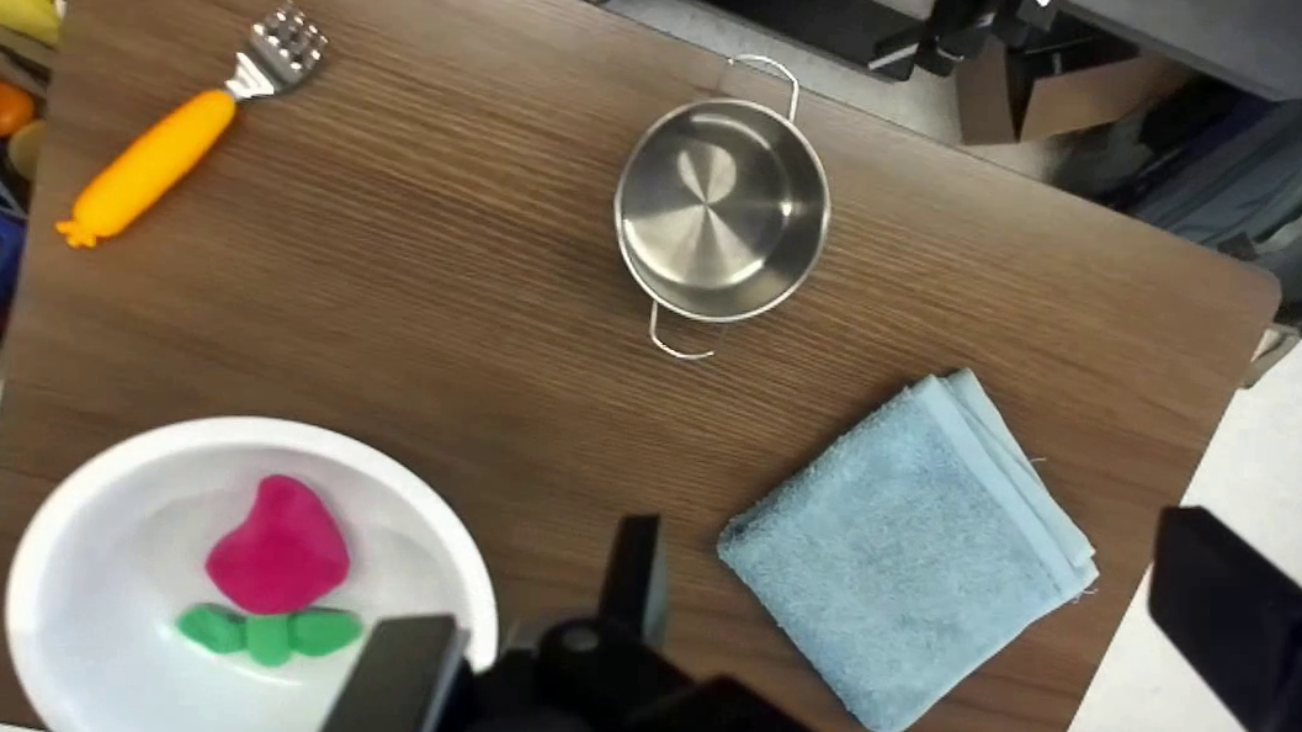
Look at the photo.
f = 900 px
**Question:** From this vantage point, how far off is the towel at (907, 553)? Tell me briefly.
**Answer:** In camera coordinates, the towel at (907, 553) has a depth of 52.7 cm.

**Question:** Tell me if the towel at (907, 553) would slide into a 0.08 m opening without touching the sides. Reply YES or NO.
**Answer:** NO

